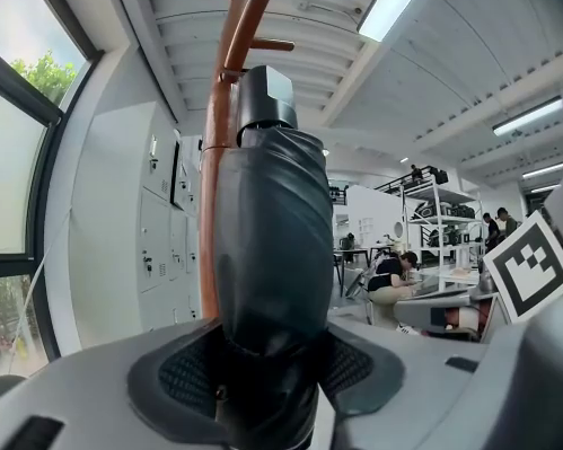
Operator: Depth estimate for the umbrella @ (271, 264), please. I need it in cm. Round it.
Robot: Approx. 8cm.
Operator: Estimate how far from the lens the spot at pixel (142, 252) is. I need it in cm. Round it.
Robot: Approx. 56cm.
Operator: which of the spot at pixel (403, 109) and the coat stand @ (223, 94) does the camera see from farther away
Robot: The spot at pixel (403, 109).
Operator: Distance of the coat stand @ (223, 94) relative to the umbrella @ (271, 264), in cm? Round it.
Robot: Approx. 16cm.
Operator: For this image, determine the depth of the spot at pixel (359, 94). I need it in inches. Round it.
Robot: Approx. 69in.
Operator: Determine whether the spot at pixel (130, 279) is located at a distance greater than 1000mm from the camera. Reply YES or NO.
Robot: NO.
